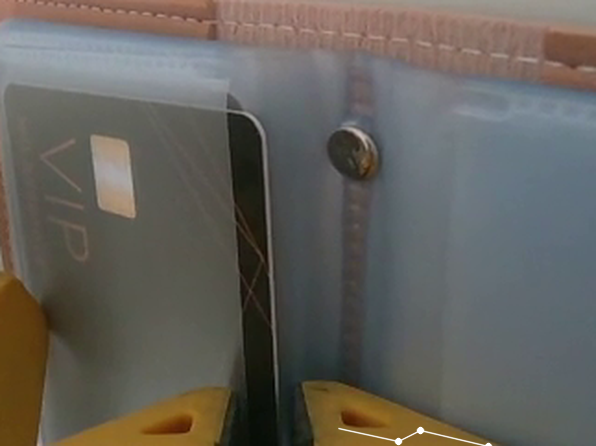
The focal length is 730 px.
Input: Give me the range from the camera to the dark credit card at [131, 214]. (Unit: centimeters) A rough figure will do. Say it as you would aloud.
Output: Ten centimetres.
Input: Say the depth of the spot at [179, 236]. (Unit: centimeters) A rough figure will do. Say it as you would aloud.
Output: Ten centimetres.
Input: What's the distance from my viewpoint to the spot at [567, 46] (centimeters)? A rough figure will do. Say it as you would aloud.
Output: Seven centimetres.
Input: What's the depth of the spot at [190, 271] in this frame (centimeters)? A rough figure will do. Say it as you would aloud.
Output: Ten centimetres.
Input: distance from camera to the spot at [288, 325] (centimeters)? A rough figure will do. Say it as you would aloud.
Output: Nine centimetres.
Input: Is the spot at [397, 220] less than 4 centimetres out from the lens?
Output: No.
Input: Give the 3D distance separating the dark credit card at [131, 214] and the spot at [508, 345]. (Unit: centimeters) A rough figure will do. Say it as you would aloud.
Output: Five centimetres.
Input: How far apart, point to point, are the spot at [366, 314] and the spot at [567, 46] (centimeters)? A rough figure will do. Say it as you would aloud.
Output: Four centimetres.
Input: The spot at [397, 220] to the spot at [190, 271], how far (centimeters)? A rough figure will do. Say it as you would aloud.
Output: Three centimetres.
